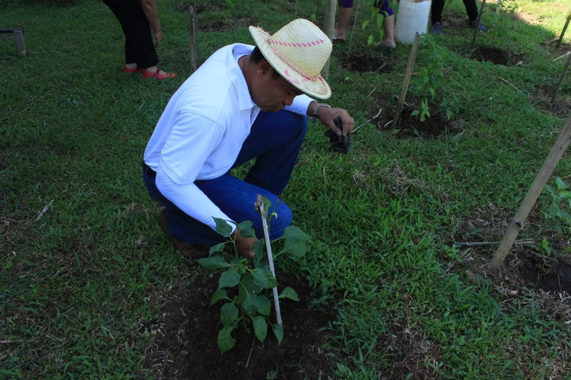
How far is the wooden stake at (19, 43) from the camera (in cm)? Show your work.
Endpoints: (17, 29), (23, 55)
Physical size ≈ 28.1 cm
Size in the image = √((23 − 17)² + (55 − 29)²) = 27 px
Focal length ≈ 400 px
Depth = focal length × physical size / size in the image = 400 × 28.1 / 27 = 416.3 cm
